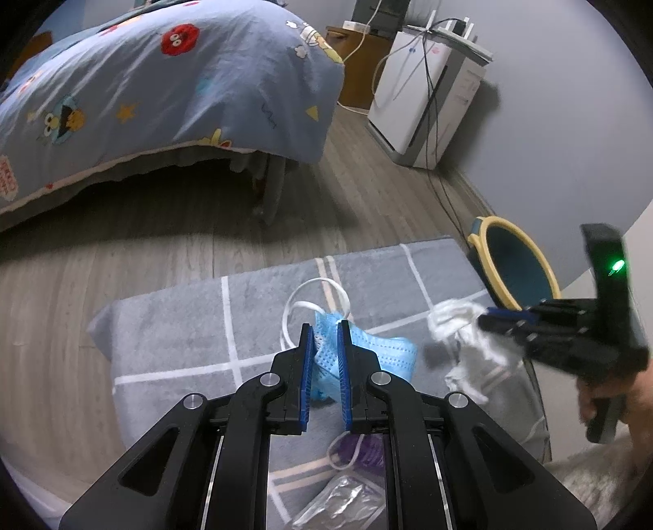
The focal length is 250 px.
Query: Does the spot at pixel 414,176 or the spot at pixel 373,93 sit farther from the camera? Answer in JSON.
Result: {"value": "spot at pixel 373,93"}
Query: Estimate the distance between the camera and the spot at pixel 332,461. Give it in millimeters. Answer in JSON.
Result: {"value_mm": 189}
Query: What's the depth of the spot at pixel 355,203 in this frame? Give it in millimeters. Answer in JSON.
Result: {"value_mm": 756}
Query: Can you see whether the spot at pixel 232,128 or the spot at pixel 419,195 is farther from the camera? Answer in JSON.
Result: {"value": "spot at pixel 419,195"}
